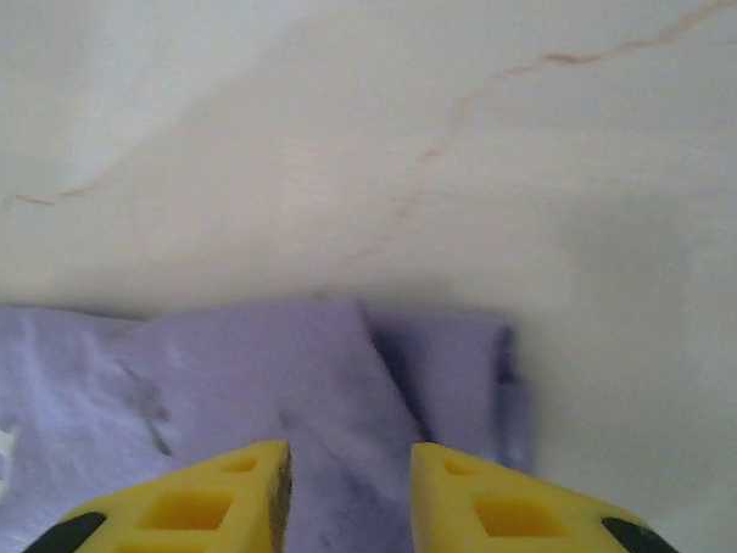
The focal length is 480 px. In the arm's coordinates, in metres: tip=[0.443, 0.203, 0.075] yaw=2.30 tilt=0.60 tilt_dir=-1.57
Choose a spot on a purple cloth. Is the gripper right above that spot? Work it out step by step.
Purple cloth: pixel (81, 407)
Spot straight below the gripper: (438, 388)
Error right in the image: about -0.170 m
Error up in the image: about -0.032 m
Image right, in the arm's axes = (cos(yaw), sin(yaw)) = (cos(2.30), sin(2.30)) = (-0.666, 0.746)
Image up, in the arm's axes = (-sin(yaw), cos(yaw)) = (-0.746, -0.666)
Move = error right * image right + error up * image up = -0.170 * (-0.666, 0.746) + (-0.032) * (-0.746, -0.666) = (0.137, -0.106) m
Goal = tip + move = (0.443, 0.203) + (0.137, -0.106) = (0.580, 0.097) m
Distance to move = sqrt(0.137^2 + (-0.106)^2) = 0.173 m
Lined up (within 0.02 m)? 0.173 >= 0.02, so no
